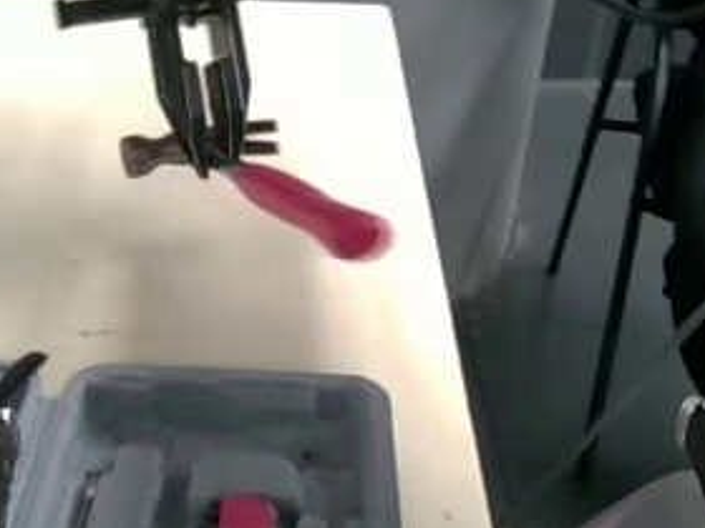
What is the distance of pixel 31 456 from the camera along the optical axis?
12.25 inches

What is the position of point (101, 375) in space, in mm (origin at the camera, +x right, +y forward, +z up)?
(-90, 348, -40)

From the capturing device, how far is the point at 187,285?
1.404ft

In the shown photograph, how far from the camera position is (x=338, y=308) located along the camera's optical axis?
0.42 meters

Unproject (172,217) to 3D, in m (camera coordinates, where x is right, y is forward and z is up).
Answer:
(-0.087, 0.475, 0.022)

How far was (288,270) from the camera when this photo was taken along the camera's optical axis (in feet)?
1.46

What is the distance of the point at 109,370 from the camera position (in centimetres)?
35.1

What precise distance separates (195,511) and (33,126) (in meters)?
0.31

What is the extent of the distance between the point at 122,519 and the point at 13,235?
0.20m

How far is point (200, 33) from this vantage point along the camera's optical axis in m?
0.40

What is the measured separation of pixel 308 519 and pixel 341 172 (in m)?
0.26

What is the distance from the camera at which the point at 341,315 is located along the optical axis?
41.9cm

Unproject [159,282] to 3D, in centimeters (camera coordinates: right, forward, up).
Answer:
(-8.5, 42.8, -0.9)

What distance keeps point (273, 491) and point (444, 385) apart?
0.10 metres

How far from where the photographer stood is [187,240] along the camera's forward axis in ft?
1.50

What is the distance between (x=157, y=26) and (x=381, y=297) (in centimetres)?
14.6

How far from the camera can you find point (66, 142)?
20.95 inches
